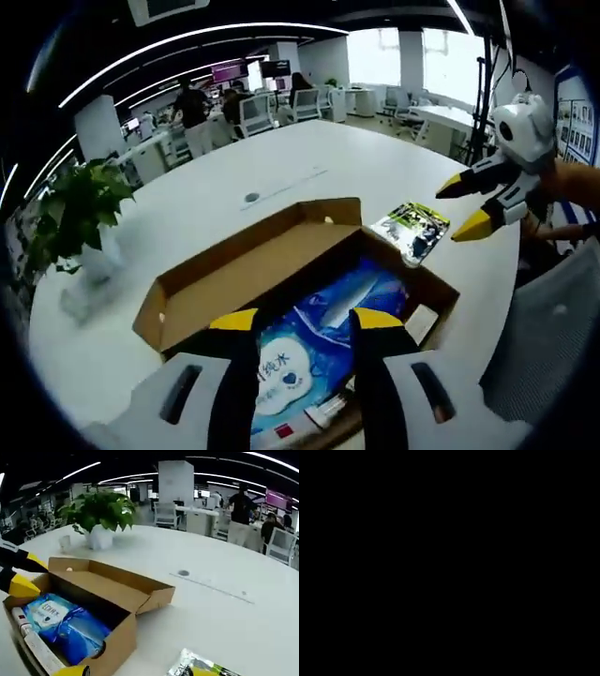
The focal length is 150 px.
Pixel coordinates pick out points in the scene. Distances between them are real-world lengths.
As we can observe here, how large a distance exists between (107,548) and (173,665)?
25.16 inches

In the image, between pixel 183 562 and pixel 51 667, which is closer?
pixel 51 667

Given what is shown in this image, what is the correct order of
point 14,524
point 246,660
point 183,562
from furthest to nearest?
point 14,524 > point 183,562 > point 246,660

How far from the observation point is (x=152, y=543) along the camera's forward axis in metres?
0.795

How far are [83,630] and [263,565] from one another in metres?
0.818

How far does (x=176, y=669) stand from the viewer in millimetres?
206

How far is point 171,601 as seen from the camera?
35.2 cm

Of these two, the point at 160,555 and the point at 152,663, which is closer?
the point at 152,663

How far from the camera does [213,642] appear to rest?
25.7 cm

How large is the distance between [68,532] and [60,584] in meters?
1.116

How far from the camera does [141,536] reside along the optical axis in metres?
0.937

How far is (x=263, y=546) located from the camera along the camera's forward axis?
6.900ft

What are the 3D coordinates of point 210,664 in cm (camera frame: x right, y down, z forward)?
(11.2, 16.8, 21.0)

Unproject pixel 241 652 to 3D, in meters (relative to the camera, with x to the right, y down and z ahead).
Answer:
(0.190, 0.161, 0.226)

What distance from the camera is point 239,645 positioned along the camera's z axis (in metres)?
0.242

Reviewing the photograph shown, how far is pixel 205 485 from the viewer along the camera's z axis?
209.52 inches

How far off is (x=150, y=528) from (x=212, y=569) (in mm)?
707

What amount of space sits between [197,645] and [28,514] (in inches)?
252.48

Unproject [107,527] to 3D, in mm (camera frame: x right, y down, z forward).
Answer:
(-179, -163, 640)

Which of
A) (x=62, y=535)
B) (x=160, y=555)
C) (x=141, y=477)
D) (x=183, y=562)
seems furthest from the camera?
(x=141, y=477)

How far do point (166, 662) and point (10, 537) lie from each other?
2.845m

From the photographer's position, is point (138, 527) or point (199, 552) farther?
point (138, 527)

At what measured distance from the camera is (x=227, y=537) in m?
2.675
